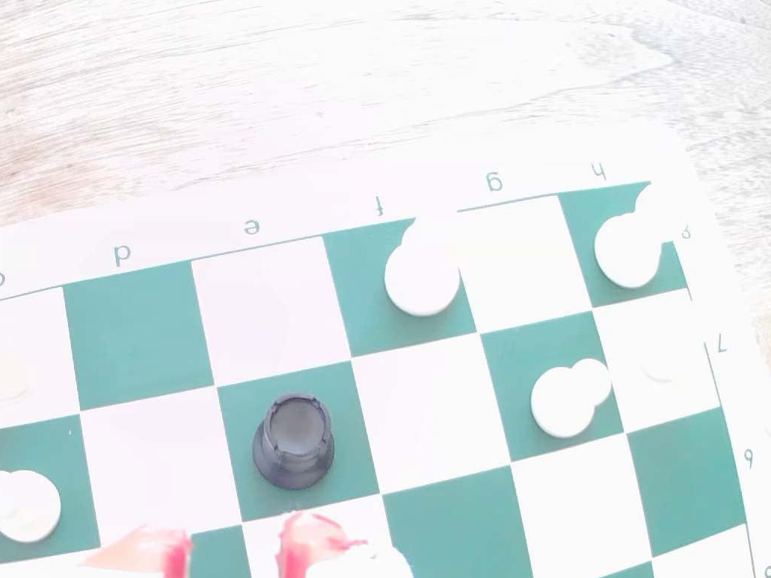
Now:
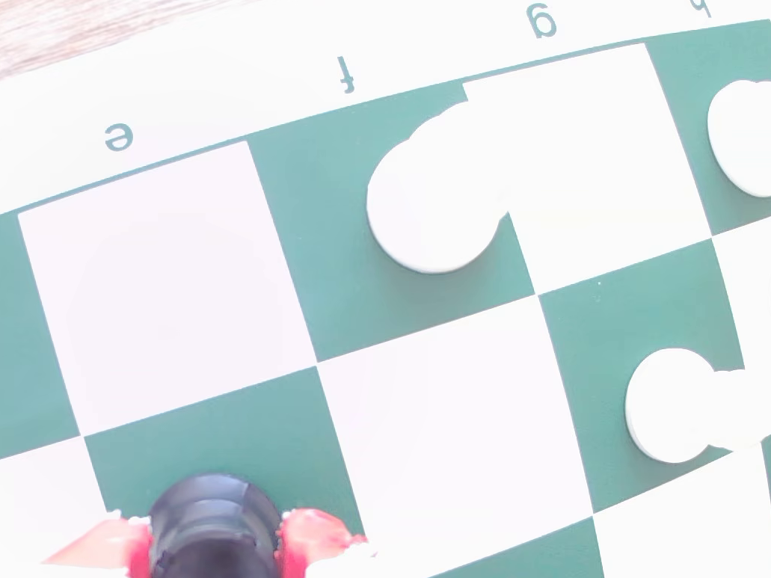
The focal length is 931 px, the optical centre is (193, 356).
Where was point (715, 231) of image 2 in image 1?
[594, 306]
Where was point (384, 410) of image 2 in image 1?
[386, 387]
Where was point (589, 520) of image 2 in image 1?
[508, 467]
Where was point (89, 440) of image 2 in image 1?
[219, 389]
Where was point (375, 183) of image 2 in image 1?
[390, 264]
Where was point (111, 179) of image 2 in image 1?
[246, 249]
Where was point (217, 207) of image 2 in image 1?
[302, 270]
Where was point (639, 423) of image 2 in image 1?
[539, 411]
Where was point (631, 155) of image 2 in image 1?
[543, 260]
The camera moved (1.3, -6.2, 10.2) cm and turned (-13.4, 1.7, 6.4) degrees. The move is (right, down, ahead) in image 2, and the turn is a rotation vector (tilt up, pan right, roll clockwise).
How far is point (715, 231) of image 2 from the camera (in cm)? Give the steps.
Match in image 1: (594, 306)
Lens distortion: too large to triangulate
Depth by eye ≈ 13.6 cm
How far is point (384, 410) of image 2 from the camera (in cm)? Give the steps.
Match in image 1: (386, 387)
Lens distortion: small
With the camera's turn undone = (386, 387) rotated by (13.4, -1.7, -6.4) degrees = (351, 147)
Shift in y = 147 - 410 = -263 px
Pixels from centre = 147 - 356 = -209 px
Depth = (focal length × move down - pixels from centre × move ahead) / shift = (931 × (-6.2) - (-209) × 10.2) / (-263) = (-5772.2 - (-2131.8)) / (-263) = -3640.4 / (-263) = 13.8 cm
